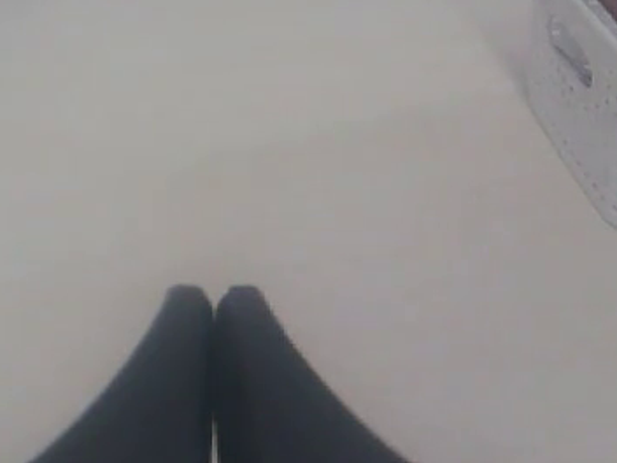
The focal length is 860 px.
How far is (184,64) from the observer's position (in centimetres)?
52.3

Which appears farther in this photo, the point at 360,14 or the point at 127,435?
the point at 360,14

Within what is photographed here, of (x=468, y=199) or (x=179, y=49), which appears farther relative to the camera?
(x=179, y=49)

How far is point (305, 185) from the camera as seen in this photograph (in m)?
0.429

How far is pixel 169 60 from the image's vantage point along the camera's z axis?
1.731ft

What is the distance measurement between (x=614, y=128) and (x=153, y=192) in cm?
21.3

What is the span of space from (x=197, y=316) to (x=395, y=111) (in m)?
0.383

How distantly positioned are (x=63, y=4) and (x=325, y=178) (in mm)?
278

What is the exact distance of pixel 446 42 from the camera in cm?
53.3

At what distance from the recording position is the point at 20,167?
1.458 feet

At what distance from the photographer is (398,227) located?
40.4 centimetres

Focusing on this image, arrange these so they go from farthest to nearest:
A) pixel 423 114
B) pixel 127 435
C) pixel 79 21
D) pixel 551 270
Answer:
1. pixel 79 21
2. pixel 423 114
3. pixel 551 270
4. pixel 127 435

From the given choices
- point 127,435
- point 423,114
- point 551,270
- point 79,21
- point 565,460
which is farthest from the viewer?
point 79,21

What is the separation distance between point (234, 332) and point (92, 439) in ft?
0.093

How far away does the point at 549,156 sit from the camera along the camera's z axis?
1.452ft

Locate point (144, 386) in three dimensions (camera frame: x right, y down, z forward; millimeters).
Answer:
(-16, 15, 88)

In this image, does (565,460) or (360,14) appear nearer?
(565,460)

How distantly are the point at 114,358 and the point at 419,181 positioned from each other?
0.568 feet

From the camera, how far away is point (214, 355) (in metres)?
0.098

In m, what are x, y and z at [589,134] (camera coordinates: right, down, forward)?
(0.127, -0.045, 0.406)

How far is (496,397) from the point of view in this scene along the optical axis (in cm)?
33.3

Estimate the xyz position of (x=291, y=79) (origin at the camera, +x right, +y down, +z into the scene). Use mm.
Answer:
(-9, -89, 505)

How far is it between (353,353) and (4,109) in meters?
0.267
